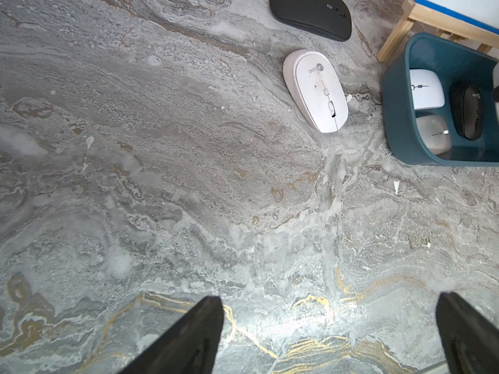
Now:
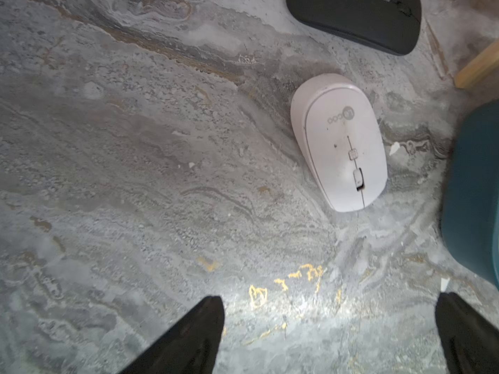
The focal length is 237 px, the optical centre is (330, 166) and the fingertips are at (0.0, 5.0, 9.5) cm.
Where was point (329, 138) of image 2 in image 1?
[311, 81]
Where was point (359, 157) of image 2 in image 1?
[330, 94]
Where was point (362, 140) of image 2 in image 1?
[330, 83]
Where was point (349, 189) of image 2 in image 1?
[327, 116]
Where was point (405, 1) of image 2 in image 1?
[340, 9]
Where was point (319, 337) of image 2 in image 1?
[322, 223]
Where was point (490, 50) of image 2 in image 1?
[391, 36]
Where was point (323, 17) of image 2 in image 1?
[295, 16]
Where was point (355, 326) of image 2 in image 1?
[344, 214]
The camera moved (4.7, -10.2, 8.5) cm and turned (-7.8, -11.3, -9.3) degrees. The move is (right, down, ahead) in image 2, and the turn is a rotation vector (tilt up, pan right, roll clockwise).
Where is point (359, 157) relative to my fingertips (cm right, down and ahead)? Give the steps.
Same point in image 1: (330, 94)
Lens distortion: small
Corrected for the turn = (330, 94) rotated by (7.8, 11.3, 9.3) degrees = (394, 60)
Shift in y = 60 - 157 = -97 px
Pixels from centre = 60 - 166 = -106 px
Depth = (focal length · move down - pixels from centre · move ahead) / shift = (237 · (-10.2) - (-106) · 8.5) / (-97) = (-2417.4 - (-901)) / (-97) = -1516.4 / (-97) = 15.6 cm
Right of the camera = (x - centre x) · depth / focal length = (359 - 330) · 15.6 / 237 = 1.9 cm
Down from the camera = (y - centre y) · depth / focal length = (157 - 166) · 15.6 / 237 = -0.6 cm
Offset = (right, down, depth) - fingertips = (1.9, -0.6, 15.6) - (0.0, 5.0, 9.5) = (1.9, -5.6, 6.1) cm
Would closing now pinch that exact spot? no
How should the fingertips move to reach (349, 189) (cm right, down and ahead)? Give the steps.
Same point in image 1: (327, 116)
Lens distortion: small
Corrected for the turn = (327, 116) rotated by (7.8, 11.3, 9.3) degrees = (386, 84)
Shift in y = 84 - 189 = -105 px
Pixels from centre = 84 - 166 = -82 px
Depth = (focal length · move down - pixels from centre · move ahead) / shift = (237 · (-10.2) - (-82) · 8.5) / (-105) = (-2417.4 - (-697)) / (-105) = -1720.4 / (-105) = 16.4 cm
Right of the camera = (x - centre x) · depth / focal length = (349 - 330) · 16.4 / 237 = 1.3 cm
Down from the camera = (y - centre y) · depth / focal length = (189 - 166) · 16.4 / 237 = 1.6 cm
Offset = (right, down, depth) - fingertips = (1.3, 1.6, 16.4) - (0.0, 5.0, 9.5) = (1.3, -3.4, 6.9) cm
Would closing now pinch that exact spot? no
